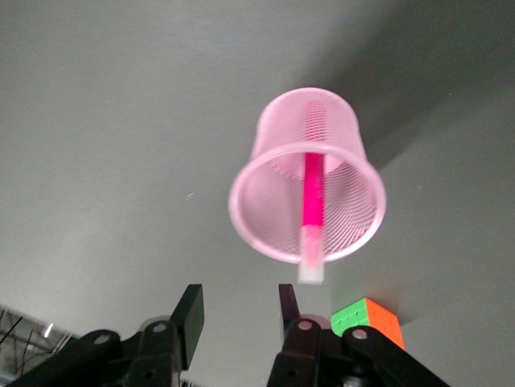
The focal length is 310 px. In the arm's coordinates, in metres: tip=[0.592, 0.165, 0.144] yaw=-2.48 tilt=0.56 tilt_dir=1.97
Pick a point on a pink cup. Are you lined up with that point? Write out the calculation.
Pink cup: pixel (265, 185)
Spot straight below the gripper: (255, 249)
Error right in the image ≈ -0.001 m
Error up in the image ≈ 0.013 m
Image right, in the arm's axes = (cos(yaw), sin(yaw)) = (cos(-2.48), sin(-2.48)) = (-0.789, -0.614)
Image up, in the arm's axes = (-sin(yaw), cos(yaw)) = (0.614, -0.789)
Move = error right · image right + error up · image up = -0.001 · (-0.789, -0.614) + 0.013 · (0.614, -0.789) = (0.009, -0.010) m
Target = tip + move = (0.592, 0.165) + (0.009, -0.010) = (0.601, 0.155) m
Length of the move = √(0.009² + (-0.010)²) = 0.013 m
Lined up (within 0.02 m)? 0.013 < 0.02, so yes
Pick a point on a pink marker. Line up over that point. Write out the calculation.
Pink marker: pixel (312, 194)
Spot straight below the gripper: (255, 249)
Error right in the image ≈ 0.034 m
Error up in the image ≈ 0.021 m
Image right, in the arm's axes = (cos(yaw), sin(yaw)) = (cos(-2.48), sin(-2.48)) = (-0.789, -0.614)
Image up, in the arm's axes = (-sin(yaw), cos(yaw)) = (0.614, -0.789)
Move = error right · image right + error up · image up = 0.034 · (-0.789, -0.614) + 0.021 · (0.614, -0.789) = (-0.014, -0.037) m
Target = tip + move = (0.592, 0.165) + (-0.014, -0.037) = (0.578, 0.128) m
Length of the move = √((-0.014)² + (-0.037)²) = 0.040 m
Already lined up (within 0.02 m)? 0.040 ≥ 0.02, so no
